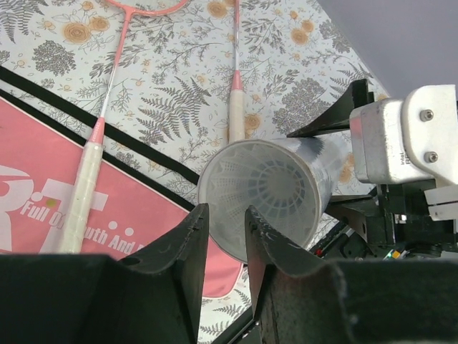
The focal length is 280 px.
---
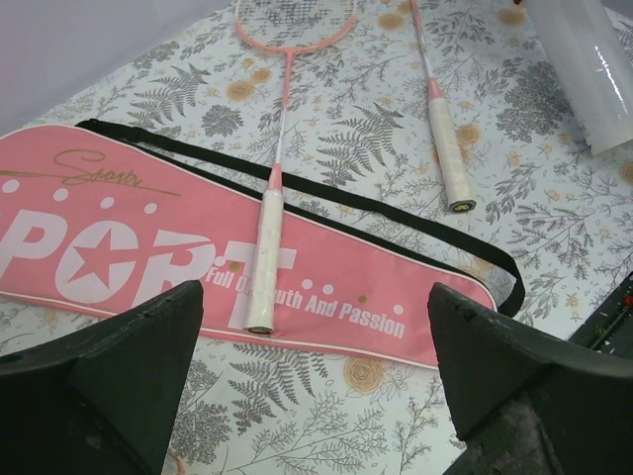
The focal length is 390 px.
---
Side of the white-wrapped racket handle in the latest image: right.
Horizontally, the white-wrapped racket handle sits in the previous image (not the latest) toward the left.
